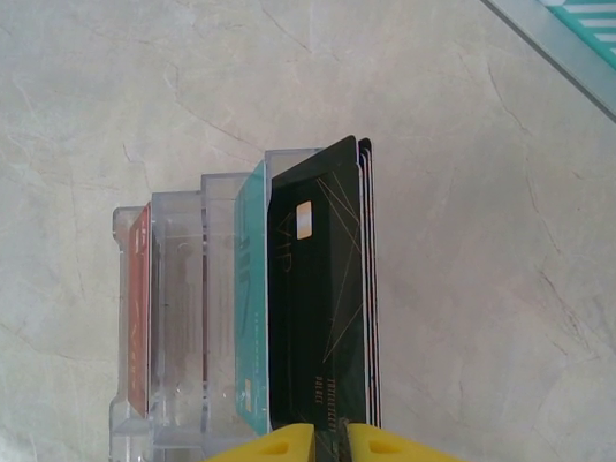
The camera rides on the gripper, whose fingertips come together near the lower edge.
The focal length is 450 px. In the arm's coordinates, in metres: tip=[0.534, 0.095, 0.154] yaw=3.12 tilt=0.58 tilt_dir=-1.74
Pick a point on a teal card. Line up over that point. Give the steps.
Teal card: at (250, 298)
Where the gripper would land: (318, 418)
Error right in the picture ≈ -0.021 m
Error up in the picture ≈ 0.036 m
Picture right, in the arm's axes = (cos(yaw), sin(yaw)) = (cos(3.12), sin(3.12)) = (-1.000, 0.022)
Picture up, in the arm's axes = (-sin(yaw), cos(yaw)) = (-0.022, -1.000)
Move = error right · picture right + error up · picture up = -0.021 · (-1.000, 0.022) + 0.036 · (-0.022, -1.000) = (0.020, -0.036) m
Goal = tip + move = (0.534, 0.095) + (0.020, -0.036) = (0.554, 0.059) m
Length of the move = √(0.020² + (-0.036)²) = 0.041 m
Lined up before moving (within 0.02 m)? 0.041 ≥ 0.02, so no
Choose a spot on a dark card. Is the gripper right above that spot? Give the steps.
Dark card: at (317, 310)
Where the gripper would land: (318, 418)
Error right in the picture ≈ -0.001 m
Error up in the picture ≈ 0.030 m
Picture right, in the arm's axes = (cos(yaw), sin(yaw)) = (cos(3.12), sin(3.12)) = (-1.000, 0.022)
Picture up, in the arm's axes = (-sin(yaw), cos(yaw)) = (-0.022, -1.000)
Move = error right · picture right + error up · picture up = -0.001 · (-1.000, 0.022) + 0.030 · (-0.022, -1.000) = (0.000, -0.030) m
Goal = tip + move = (0.534, 0.095) + (0.000, -0.030) = (0.534, 0.065) m
Length of the move = √(0.000² + (-0.030)²) = 0.030 m
Lined up (within 0.02 m)? 0.030 ≥ 0.02, so no
